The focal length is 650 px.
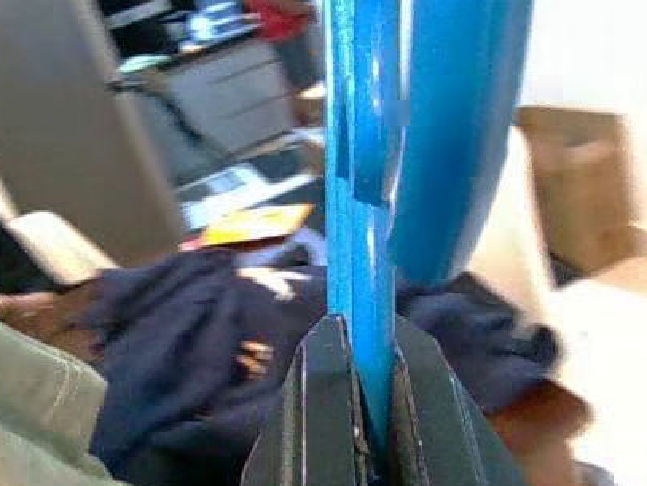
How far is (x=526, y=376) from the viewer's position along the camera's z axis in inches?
15.61

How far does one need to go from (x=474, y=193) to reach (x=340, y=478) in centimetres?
3.5

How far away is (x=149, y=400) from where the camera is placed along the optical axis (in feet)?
1.280

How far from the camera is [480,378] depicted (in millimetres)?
394

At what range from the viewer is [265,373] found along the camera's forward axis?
395mm

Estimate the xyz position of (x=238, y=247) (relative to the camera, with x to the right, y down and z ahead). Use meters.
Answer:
(-0.115, 0.006, 0.848)

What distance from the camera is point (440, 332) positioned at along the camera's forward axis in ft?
1.304

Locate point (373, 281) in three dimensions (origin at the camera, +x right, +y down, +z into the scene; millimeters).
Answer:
(6, 5, 87)

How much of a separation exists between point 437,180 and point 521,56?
0.013 m

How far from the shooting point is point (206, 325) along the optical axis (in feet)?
1.359

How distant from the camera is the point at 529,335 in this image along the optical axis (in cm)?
44.1

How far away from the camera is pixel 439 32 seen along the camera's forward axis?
51 millimetres

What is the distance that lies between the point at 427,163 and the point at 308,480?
3.7 centimetres

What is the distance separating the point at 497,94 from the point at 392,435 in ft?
0.154

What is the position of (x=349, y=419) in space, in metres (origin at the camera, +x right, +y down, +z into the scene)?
(0.003, 0.021, 0.078)

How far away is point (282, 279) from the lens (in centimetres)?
42.8
